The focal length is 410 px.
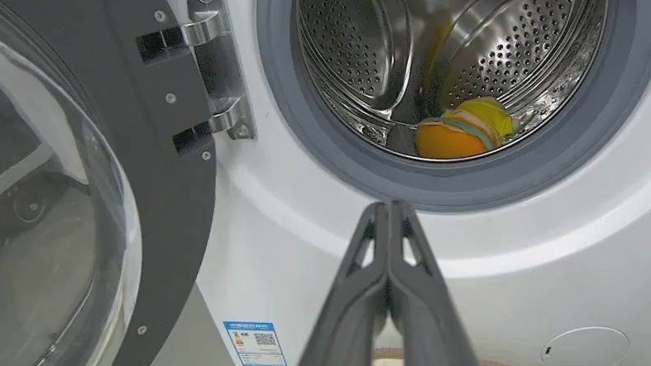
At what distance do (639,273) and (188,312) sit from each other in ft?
2.355

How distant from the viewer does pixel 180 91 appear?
335mm

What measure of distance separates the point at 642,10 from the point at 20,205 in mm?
469

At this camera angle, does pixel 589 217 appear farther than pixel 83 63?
Yes

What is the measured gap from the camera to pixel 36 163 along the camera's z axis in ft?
0.924

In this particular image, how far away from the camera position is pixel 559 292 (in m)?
0.432

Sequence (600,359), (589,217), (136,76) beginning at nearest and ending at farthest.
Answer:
1. (136,76)
2. (589,217)
3. (600,359)

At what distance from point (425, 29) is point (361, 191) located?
0.403m

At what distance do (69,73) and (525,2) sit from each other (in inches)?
25.45

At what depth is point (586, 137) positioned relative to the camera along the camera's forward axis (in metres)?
0.346

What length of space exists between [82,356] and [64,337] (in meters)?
0.056

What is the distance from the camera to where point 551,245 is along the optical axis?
41.1 cm

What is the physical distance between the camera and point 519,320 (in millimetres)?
470

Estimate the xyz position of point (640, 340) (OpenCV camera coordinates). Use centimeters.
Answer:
(40.8, 20.8, 45.6)

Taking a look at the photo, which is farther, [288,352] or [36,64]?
[288,352]

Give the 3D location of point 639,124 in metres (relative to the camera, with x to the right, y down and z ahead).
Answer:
(0.288, -0.055, 0.328)

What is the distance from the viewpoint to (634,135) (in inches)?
13.19

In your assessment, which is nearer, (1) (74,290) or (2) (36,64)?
(2) (36,64)

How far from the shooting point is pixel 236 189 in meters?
0.436

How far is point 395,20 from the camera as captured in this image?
0.688 meters

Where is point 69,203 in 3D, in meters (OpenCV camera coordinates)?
(-0.174, 0.015, 0.306)

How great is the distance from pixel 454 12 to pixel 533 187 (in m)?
0.409

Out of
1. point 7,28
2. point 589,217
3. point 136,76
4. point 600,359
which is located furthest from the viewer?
point 600,359
